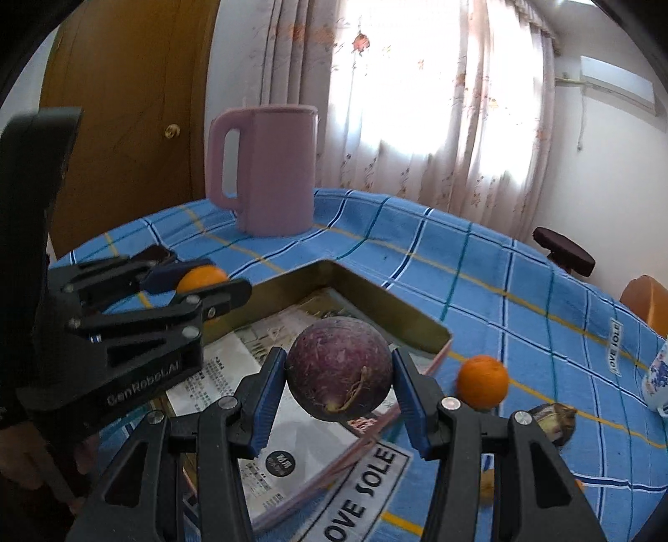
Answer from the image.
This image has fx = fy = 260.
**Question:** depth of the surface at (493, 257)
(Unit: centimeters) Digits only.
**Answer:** 33.5

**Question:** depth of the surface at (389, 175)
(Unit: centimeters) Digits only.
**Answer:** 115.1

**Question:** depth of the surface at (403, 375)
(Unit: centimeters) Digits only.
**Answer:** 9.3

